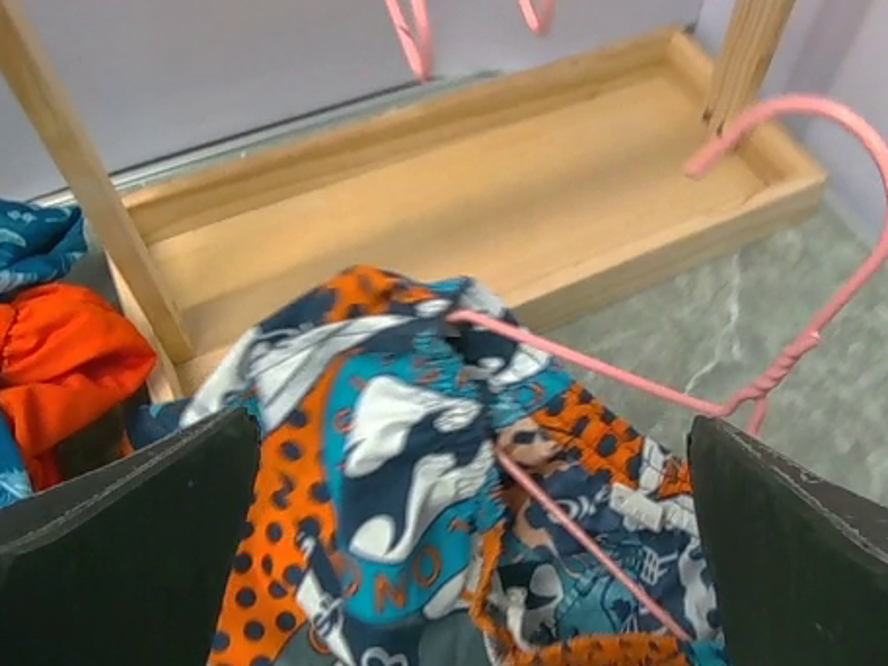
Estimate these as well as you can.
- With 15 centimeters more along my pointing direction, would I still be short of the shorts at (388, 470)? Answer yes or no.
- No
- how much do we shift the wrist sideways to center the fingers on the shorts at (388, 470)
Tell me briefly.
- Close to 4.4 centimeters left.
